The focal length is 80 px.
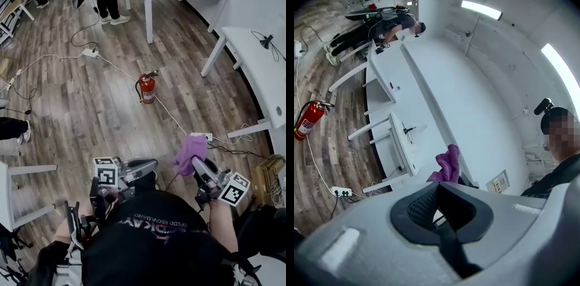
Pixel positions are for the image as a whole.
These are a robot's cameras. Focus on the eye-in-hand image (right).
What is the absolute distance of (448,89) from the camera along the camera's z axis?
1.514 metres

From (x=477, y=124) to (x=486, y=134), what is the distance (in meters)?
0.258

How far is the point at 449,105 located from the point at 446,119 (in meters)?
0.295

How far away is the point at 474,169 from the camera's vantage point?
1.358 m

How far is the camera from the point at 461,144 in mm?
1390

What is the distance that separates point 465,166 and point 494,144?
2.402 ft

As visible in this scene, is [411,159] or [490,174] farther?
[490,174]

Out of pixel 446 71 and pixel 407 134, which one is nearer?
pixel 407 134

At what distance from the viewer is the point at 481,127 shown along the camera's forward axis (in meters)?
1.468

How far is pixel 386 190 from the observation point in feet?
4.037

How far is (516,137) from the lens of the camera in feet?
4.989

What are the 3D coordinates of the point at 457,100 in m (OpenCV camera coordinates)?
(0.391, -0.821, 1.493)

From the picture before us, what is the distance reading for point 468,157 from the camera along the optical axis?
137.3 centimetres

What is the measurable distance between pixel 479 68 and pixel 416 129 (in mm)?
2365

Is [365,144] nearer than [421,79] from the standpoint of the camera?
Yes

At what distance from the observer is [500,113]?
1559 mm

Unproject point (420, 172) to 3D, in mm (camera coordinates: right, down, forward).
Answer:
(-285, 493, 1363)

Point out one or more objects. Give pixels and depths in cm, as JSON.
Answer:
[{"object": "purple cloth", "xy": [446, 165], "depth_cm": 19.0}]
